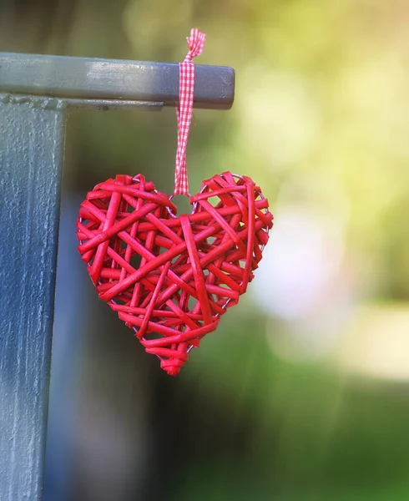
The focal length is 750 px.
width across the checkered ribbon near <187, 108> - 7 mm
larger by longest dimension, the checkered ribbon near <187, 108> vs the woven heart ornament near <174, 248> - the woven heart ornament
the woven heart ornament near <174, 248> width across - 92 mm
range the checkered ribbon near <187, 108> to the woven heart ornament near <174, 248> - 80 mm
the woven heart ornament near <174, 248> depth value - 375 mm
